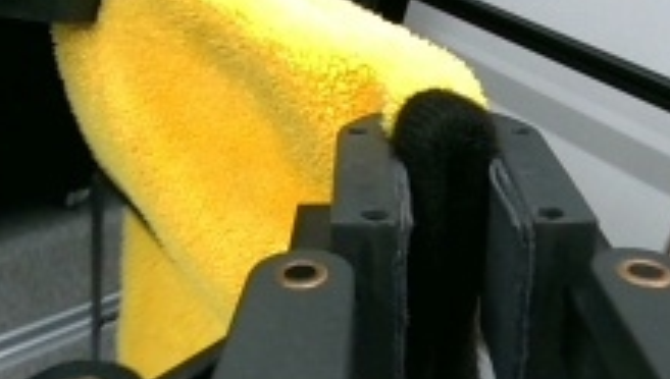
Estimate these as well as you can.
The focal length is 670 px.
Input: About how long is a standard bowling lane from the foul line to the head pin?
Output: About 60 feet (18 metres)
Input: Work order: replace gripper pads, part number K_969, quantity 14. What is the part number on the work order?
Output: K_969
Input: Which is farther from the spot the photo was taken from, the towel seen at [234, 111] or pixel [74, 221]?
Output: pixel [74, 221]
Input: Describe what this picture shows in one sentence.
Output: A dark gripper is seen up close with a fuzzy black item between its jaws, and a fluffy yellow cloth hangs just behind it.
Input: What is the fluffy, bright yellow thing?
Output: It looks like a plush towel or cleaning cloth.
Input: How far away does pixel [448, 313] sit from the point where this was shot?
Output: ~0.09 metres
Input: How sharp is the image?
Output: Somewhat soft and low in resolution
